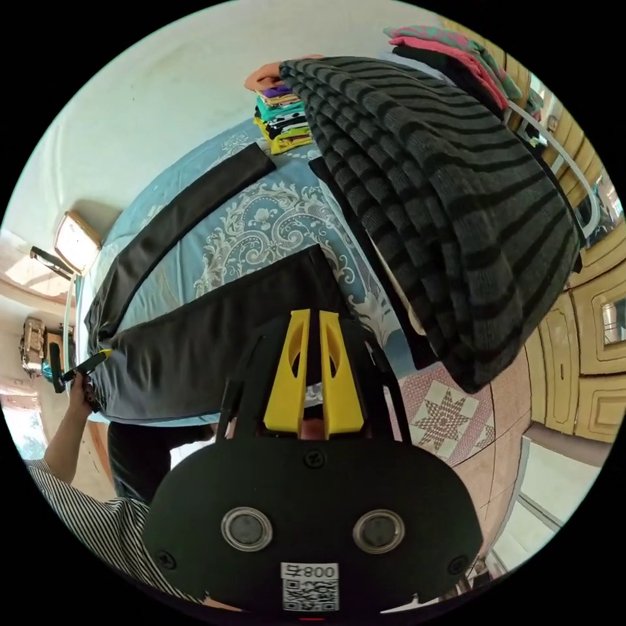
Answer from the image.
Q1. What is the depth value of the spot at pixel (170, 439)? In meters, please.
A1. 0.513

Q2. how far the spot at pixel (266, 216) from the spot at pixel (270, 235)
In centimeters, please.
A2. 5.0

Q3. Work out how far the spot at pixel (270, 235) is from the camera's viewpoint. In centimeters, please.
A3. 30.5

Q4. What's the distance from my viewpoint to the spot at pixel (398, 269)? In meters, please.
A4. 0.132

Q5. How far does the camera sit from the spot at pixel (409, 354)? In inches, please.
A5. 9.4

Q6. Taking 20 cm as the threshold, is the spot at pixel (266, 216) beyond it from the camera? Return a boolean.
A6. true

